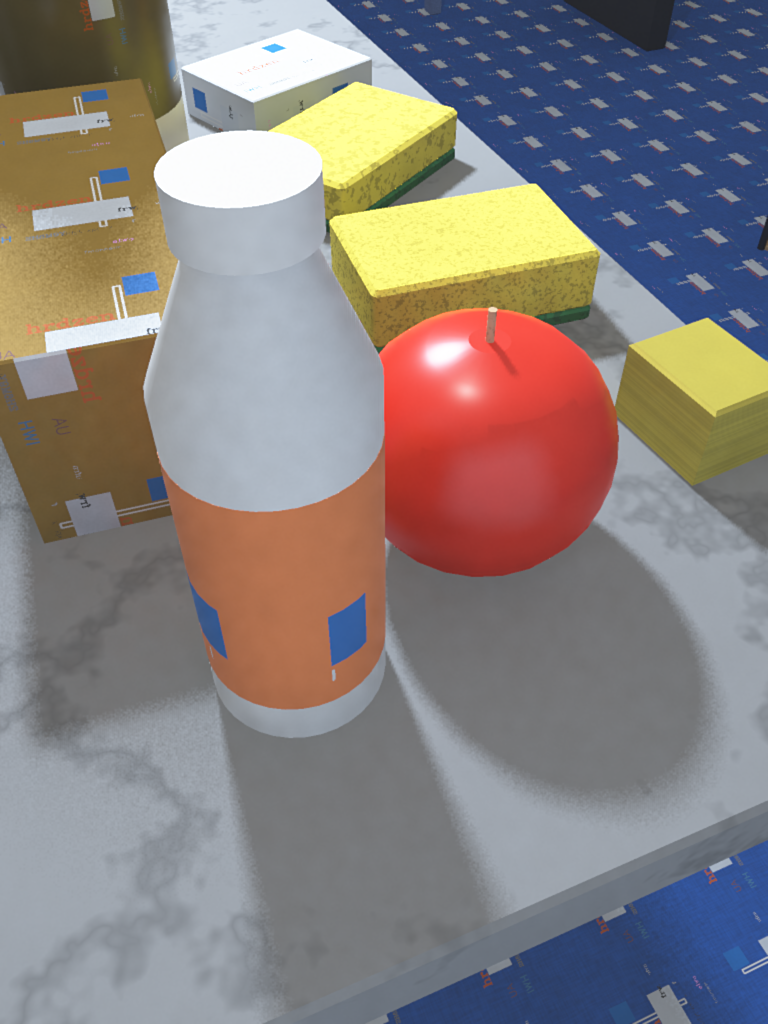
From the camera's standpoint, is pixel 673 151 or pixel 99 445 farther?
pixel 673 151

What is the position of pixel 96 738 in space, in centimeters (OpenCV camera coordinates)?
(-8.1, 6.4, 25.8)

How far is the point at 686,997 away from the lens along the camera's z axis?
42.04 inches

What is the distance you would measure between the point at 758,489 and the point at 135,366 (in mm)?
217

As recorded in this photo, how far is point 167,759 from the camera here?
253mm

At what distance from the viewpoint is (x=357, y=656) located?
242 millimetres

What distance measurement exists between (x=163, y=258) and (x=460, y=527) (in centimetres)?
13.3

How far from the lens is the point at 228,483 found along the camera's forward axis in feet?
0.610

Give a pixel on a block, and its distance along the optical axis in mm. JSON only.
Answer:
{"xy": [696, 399], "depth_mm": 308}

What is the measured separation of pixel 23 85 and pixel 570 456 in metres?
0.334

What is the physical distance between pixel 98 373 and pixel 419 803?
0.153m

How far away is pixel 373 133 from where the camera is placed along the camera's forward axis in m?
0.466

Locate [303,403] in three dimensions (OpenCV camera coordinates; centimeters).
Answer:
(-1.6, -2.1, 17.8)

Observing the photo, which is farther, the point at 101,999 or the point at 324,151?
the point at 324,151

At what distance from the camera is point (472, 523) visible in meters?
0.252

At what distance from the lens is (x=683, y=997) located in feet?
3.503

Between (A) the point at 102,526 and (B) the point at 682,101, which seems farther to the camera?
(B) the point at 682,101

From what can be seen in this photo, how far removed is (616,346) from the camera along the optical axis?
15.16 inches
